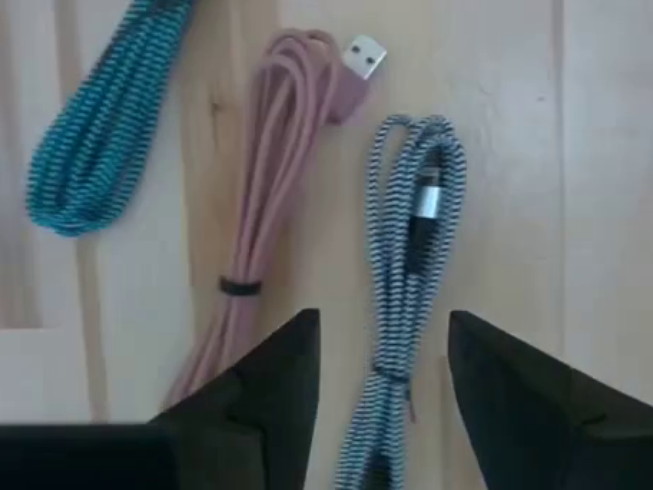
At what distance from the camera does point x=85, y=207 appear? Reply in plain English.
It's about 16.9 centimetres away.
What is the depth value of point x=394, y=156? Reply in plain English.
About 16.2 centimetres from the camera.
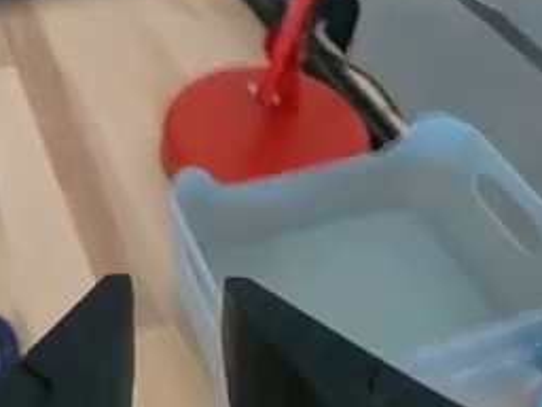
At what distance from the camera does point x=89, y=155 appear? Reply in plain English.
It's about 48.9 centimetres away.
What is the depth value of point x=62, y=87? Reply in plain English.
About 53.1 centimetres from the camera.
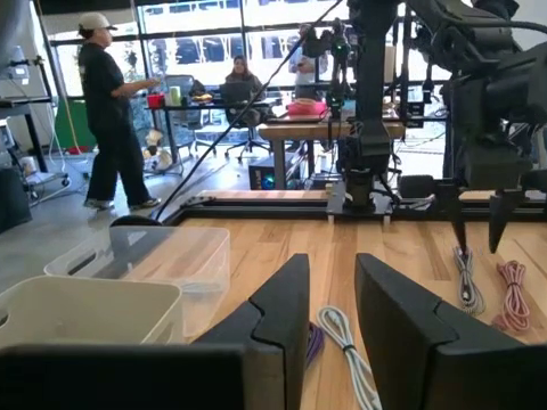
At what distance from the camera does point x=66, y=224 appear? Reply in plain English.
It's about 321.8 centimetres away.
What is the depth value of point x=403, y=290? Reply in plain English.
About 7.7 centimetres from the camera.
